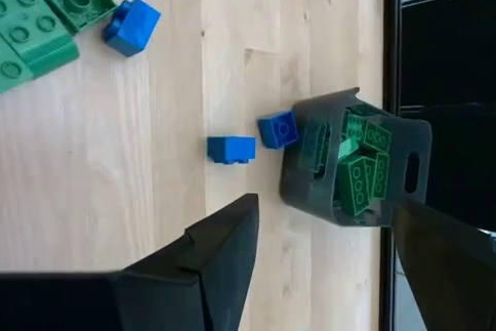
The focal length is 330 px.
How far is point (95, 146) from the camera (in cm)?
24.4
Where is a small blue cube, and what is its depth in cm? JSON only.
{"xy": [132, 25], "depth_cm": 23.0}
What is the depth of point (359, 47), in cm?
46.6
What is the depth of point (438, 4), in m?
1.495
